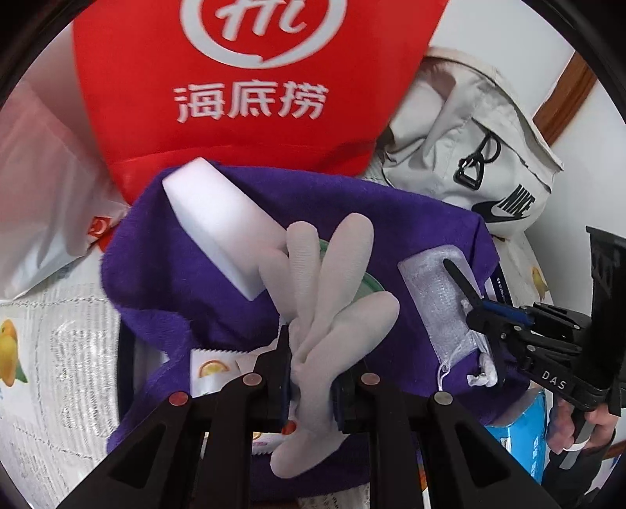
How big is the depth gap between the point at 428,183 and the point at 211,409, in centimeters?
13.9
Does the point at 347,310 appear closer to the camera than the point at 442,155 in this picture?
Yep.
Answer this for the image: the point at 308,344 closer to the camera than the point at 376,196?
Yep.
Estimate depth: the point at 365,378. In centimeters, please.
7.9
Estimate the true distance between the point at 365,378 and the point at 347,310. In centimeters, please.
2.7
